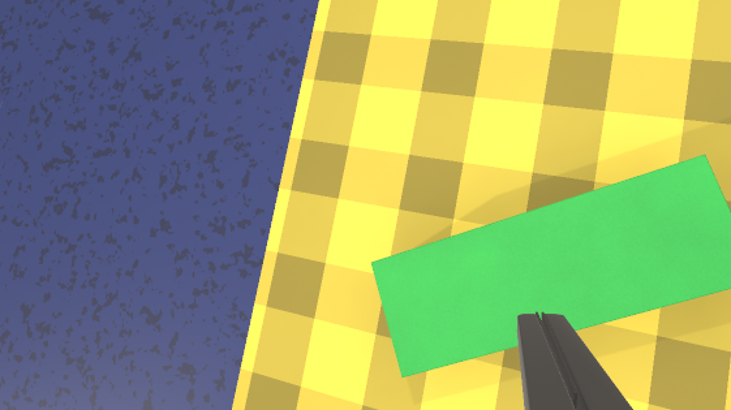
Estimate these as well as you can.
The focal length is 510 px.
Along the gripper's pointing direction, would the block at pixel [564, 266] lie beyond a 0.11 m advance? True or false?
False
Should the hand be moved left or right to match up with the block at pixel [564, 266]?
Right
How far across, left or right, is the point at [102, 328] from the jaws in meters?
Left: 0.205 m
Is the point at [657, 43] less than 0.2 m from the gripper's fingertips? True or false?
True
